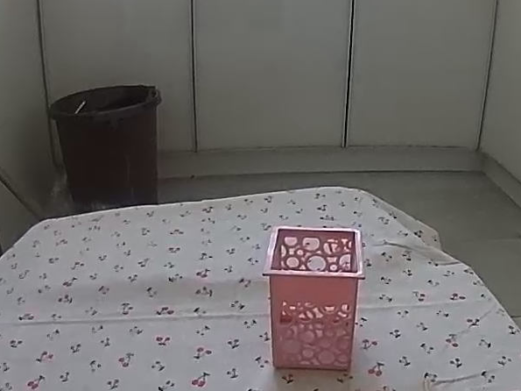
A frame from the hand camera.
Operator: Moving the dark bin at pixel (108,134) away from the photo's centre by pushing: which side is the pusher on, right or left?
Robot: Right
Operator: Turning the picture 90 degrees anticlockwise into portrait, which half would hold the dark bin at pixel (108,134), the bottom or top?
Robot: Bottom
